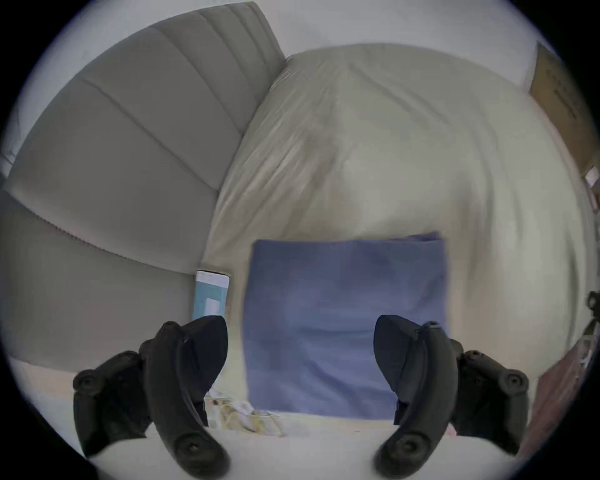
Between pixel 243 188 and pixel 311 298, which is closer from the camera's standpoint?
pixel 311 298

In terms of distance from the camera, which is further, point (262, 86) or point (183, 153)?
point (262, 86)

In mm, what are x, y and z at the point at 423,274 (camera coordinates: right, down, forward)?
(140, 38, 168)

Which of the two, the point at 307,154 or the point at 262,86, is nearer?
the point at 307,154

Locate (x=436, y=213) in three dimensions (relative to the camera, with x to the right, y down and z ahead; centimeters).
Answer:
(17.4, -3.5, 18.2)

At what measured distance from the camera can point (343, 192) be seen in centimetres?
22.7

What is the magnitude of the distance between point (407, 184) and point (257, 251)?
222 millimetres

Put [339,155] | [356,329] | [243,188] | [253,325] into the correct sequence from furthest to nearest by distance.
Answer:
1. [243,188]
2. [339,155]
3. [253,325]
4. [356,329]

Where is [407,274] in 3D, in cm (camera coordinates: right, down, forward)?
(11.9, 3.8, 17.3)

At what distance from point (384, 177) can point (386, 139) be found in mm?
80

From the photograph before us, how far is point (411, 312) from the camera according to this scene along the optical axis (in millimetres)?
161

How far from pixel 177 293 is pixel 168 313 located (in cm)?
3.4

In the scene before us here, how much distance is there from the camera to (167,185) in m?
0.199

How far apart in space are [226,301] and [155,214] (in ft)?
0.514

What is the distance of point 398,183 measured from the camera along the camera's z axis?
0.682 ft

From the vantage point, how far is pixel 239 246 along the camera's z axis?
0.816 feet

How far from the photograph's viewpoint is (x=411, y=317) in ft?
0.525

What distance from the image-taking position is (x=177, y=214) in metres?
0.224

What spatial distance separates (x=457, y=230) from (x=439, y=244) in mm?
37

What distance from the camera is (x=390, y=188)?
0.210m

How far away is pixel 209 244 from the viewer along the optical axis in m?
0.269

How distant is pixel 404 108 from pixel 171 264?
492 mm

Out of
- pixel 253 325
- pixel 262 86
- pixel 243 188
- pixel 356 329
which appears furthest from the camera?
pixel 262 86
